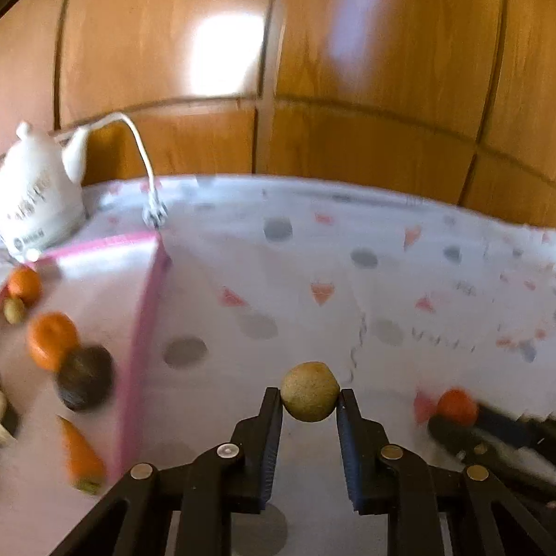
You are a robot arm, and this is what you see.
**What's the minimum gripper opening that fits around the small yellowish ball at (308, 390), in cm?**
2.3 centimetres

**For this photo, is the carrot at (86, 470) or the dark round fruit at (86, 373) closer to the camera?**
the carrot

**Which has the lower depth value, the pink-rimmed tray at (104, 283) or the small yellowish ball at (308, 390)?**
the small yellowish ball

